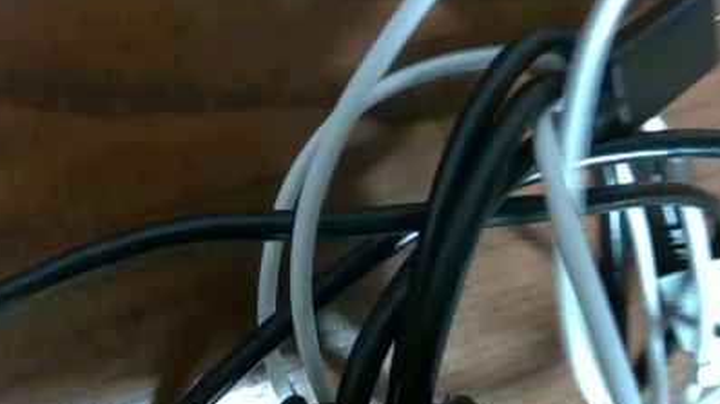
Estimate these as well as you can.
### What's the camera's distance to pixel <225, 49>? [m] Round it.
0.09 m.

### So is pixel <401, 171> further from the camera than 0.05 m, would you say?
Yes

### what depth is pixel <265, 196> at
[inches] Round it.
The depth is 4 in.

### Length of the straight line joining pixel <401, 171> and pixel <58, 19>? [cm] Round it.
I get 6 cm.

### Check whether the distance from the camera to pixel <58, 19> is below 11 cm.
Yes

